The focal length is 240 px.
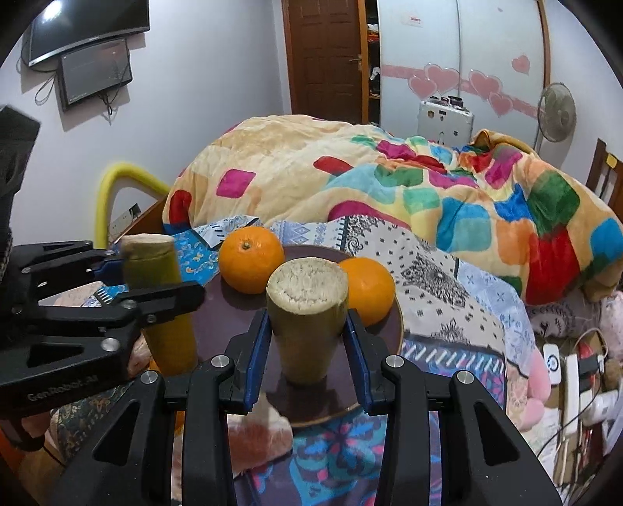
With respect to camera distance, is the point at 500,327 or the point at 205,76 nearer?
the point at 500,327

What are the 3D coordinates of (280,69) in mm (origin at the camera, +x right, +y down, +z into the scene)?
(-266, -2083, 2051)

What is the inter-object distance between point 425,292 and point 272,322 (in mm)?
195

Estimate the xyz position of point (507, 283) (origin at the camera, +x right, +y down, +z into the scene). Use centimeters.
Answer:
(36.1, 4.6, 31.4)

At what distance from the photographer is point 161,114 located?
3.473 ft

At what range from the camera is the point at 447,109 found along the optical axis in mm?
1080

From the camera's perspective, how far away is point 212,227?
1.353 feet

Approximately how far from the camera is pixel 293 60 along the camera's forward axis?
1.938 meters

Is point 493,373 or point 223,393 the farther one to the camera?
point 493,373

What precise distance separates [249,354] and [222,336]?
141mm

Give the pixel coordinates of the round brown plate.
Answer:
(393,331)

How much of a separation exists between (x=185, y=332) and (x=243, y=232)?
0.117 meters

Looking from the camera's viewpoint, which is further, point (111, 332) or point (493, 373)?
point (493, 373)

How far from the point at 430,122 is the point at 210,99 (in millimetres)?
1533

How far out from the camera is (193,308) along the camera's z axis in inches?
4.85

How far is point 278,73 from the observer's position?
208.0cm

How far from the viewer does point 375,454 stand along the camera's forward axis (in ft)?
0.408

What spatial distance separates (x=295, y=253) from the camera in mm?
270
